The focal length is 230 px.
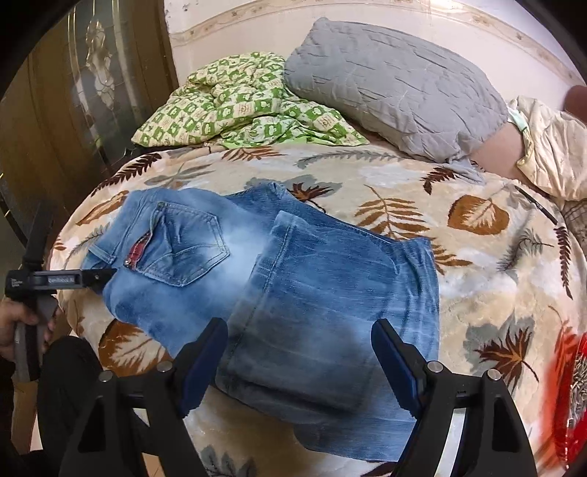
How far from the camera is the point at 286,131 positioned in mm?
472

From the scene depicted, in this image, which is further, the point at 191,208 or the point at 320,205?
the point at 320,205

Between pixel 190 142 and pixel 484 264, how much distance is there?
685mm

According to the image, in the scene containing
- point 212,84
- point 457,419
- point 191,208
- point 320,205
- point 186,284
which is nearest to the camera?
point 457,419

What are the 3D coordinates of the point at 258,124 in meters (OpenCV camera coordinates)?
(-0.089, -0.311, 0.454)

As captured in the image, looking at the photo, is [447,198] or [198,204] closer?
[198,204]

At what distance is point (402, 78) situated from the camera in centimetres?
34.3

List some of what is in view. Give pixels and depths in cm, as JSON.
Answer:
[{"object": "crumpled green-and-cream checked cloth", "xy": [241, 106], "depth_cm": 43.8}, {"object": "grey quilted pillow", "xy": [396, 84], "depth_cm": 35.0}]

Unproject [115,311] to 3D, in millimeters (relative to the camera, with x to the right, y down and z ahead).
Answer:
(-179, 53, 165)

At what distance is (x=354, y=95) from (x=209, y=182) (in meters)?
0.369

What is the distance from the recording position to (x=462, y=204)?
306mm

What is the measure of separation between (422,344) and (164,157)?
2.149ft

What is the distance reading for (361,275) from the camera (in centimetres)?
19.3

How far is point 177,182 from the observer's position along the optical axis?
40.6cm

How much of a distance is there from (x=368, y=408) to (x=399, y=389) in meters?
0.063

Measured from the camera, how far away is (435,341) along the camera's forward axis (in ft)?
0.483

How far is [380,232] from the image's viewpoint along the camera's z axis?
0.901 ft

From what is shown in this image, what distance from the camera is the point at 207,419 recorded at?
14.4 cm
